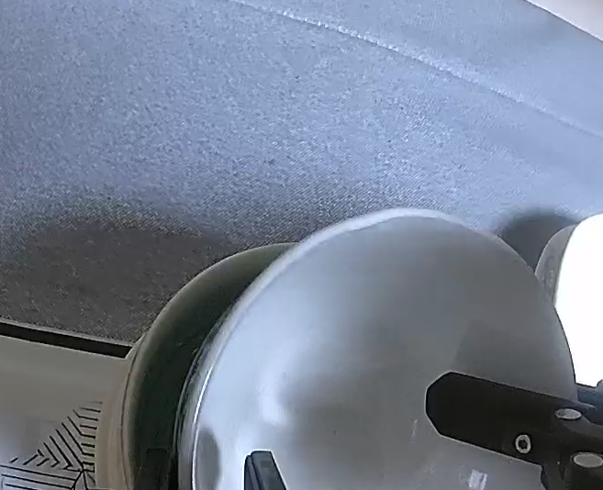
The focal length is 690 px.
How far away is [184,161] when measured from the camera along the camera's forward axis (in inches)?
11.24

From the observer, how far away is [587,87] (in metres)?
0.43

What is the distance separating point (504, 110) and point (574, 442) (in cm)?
26.8

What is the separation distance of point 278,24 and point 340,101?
0.05m

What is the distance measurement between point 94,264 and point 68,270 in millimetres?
11

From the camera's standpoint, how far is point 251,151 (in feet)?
0.98

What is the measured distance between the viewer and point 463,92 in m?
0.37

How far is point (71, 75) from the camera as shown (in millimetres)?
281

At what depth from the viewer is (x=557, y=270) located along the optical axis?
299 mm

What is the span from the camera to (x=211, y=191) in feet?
0.93

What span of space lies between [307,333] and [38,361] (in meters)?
0.11

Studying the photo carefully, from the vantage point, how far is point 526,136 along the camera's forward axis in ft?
1.24

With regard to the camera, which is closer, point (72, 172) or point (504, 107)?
point (72, 172)

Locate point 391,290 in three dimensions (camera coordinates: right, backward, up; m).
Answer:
(0.023, -0.175, -0.012)

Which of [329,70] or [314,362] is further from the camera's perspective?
[329,70]

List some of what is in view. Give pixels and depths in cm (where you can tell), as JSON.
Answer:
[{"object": "dark green bowl", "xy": [177, 331]}, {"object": "grey mat", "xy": [232, 56], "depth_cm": 31.9}, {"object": "white bowl", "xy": [370, 386], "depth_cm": 18.3}]

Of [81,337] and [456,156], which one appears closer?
[81,337]

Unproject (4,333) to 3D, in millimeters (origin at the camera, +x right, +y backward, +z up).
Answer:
(-107, -226, -31)
